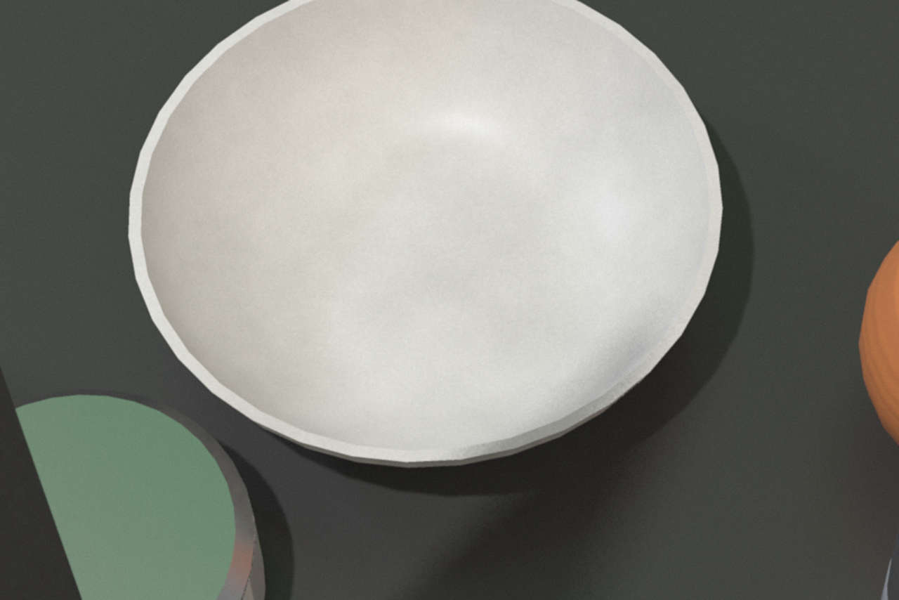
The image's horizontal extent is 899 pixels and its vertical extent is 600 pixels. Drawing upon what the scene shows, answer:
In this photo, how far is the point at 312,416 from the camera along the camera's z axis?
25.42 inches

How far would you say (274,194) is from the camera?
68.9cm

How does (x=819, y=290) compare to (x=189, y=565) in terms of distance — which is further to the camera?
(x=819, y=290)

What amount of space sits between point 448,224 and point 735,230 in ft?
0.248

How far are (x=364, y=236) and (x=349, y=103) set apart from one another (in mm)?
38

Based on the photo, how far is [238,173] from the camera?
68.5cm

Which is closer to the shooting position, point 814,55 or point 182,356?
point 182,356

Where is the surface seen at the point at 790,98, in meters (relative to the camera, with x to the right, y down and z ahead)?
(0.093, -0.055, 0.711)

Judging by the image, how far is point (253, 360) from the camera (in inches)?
25.87

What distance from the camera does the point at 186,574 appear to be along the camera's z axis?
601mm

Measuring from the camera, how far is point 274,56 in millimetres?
689

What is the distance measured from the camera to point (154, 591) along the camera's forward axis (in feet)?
1.965

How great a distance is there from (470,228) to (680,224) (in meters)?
0.059

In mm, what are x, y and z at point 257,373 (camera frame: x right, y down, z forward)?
(-48, 18, 653)

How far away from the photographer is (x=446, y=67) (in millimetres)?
699

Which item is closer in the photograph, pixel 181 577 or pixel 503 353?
pixel 181 577

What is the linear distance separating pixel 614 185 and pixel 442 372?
6.8cm
